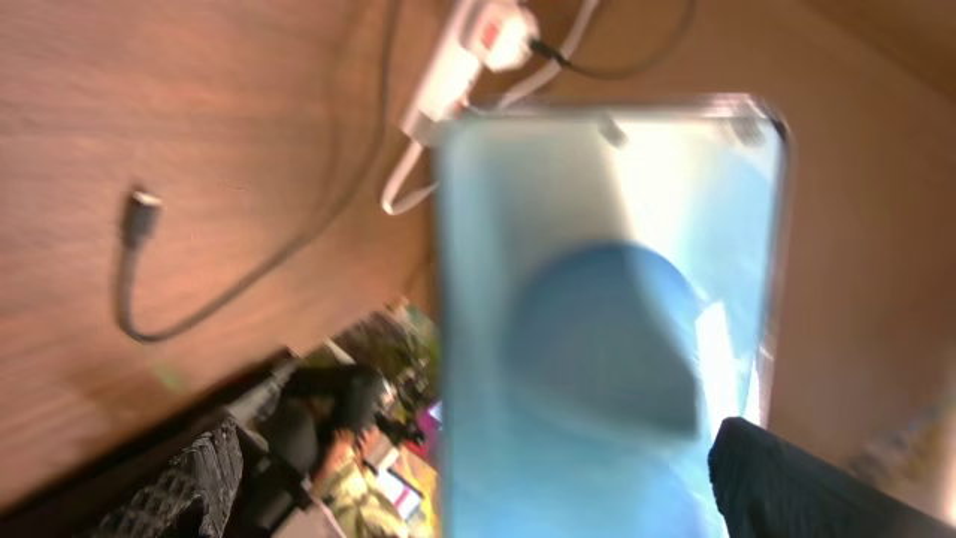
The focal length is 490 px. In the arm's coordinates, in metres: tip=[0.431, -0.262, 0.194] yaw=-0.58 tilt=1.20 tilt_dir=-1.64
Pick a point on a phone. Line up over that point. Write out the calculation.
Phone: at (613, 203)
Spot straight below the gripper: (449, 420)
Gap right in the image: about 0.054 m
Gap up in the image: about 0.008 m
Image right, in the arm's axes = (cos(yaw), sin(yaw)) = (cos(-0.58), sin(-0.58)) = (0.836, -0.548)
Image up, in the arm's axes = (-sin(yaw), cos(yaw)) = (0.548, 0.836)
Move = gap right * image right + gap up * image up = 0.054 * (0.836, -0.548) + 0.008 * (0.548, 0.836) = (0.050, -0.023) m
New position = tip + move = (0.431, -0.262) + (0.050, -0.023) = (0.481, -0.285) m
Length of the move = sqrt(0.050^2 + (-0.023)^2) = 0.055 m
Lined up before the move (within 0.02 m)? 0.055 >= 0.02, so no
